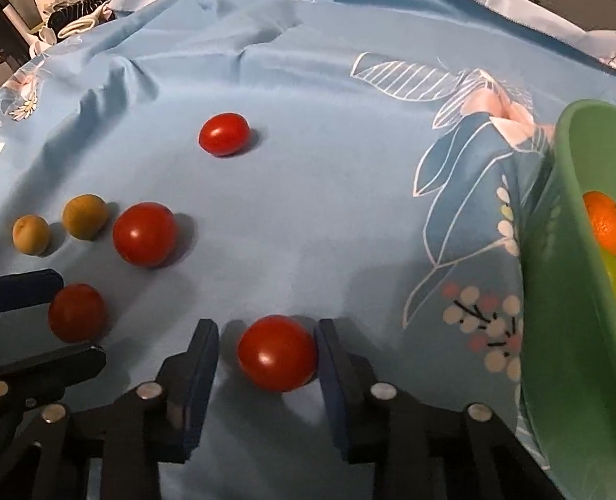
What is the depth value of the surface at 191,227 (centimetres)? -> 15.9
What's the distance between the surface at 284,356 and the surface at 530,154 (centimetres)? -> 15.7
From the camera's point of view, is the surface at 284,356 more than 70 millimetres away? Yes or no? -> Yes
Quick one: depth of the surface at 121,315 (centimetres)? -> 13.2
